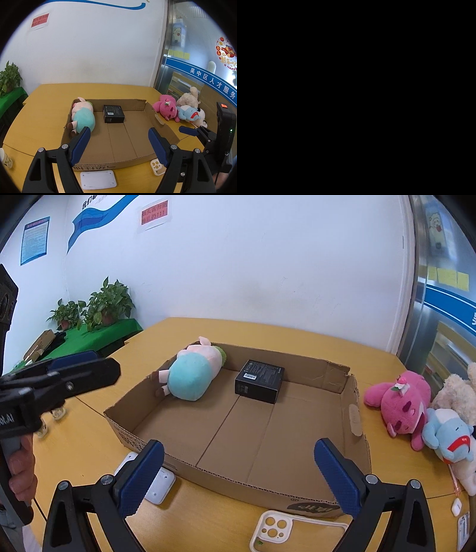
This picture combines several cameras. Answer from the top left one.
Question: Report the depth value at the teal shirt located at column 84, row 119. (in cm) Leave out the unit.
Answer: 31.4

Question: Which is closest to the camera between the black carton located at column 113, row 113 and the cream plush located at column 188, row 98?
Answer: black carton

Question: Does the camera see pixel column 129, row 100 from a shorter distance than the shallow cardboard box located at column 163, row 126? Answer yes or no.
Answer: No.

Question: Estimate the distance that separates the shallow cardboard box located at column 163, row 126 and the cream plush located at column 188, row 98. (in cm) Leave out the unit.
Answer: 34.4

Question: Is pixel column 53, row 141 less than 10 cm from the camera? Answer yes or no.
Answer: No.

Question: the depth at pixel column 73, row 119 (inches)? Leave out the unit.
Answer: 12.2

